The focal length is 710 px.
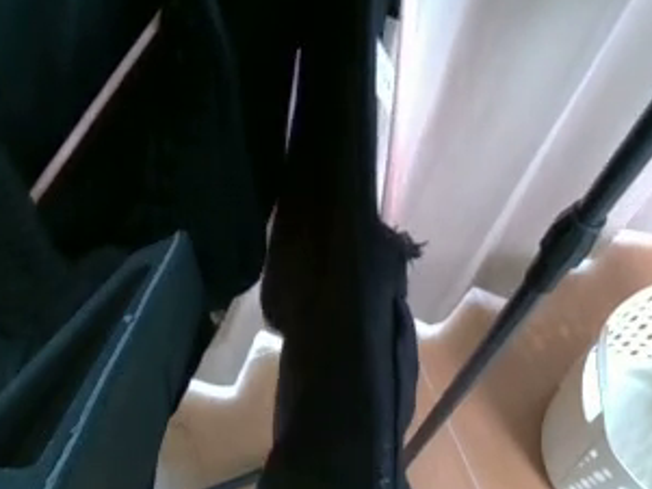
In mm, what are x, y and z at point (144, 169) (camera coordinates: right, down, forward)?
(-69, -28, 285)

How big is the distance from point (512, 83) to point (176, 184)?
0.517 meters

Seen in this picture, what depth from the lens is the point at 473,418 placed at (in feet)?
4.063

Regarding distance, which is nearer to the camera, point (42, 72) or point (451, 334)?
point (42, 72)

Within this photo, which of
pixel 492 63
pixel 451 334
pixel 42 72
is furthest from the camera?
pixel 451 334

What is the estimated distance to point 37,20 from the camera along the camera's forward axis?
259mm

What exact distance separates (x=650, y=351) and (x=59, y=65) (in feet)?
3.918

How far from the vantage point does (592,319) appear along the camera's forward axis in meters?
1.359

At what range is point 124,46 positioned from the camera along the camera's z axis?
291mm

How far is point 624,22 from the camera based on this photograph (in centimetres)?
67.3

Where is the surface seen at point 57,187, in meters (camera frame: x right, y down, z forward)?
(-0.095, -0.020, 0.267)

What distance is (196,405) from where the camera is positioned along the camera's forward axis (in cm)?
123.3

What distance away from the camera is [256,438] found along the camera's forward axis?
1.205 metres

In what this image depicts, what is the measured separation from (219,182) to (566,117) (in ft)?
2.055

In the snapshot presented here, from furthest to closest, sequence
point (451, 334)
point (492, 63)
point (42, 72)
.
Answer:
1. point (451, 334)
2. point (492, 63)
3. point (42, 72)

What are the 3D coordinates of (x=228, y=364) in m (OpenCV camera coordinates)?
(-0.158, 0.203, 1.199)

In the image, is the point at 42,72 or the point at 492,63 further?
the point at 492,63

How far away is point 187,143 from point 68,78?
0.157 ft

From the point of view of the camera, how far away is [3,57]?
0.819ft

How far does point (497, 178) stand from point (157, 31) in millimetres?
657

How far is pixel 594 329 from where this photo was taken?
4.413ft

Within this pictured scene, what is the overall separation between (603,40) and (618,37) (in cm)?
2.9

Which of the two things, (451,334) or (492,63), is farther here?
(451,334)
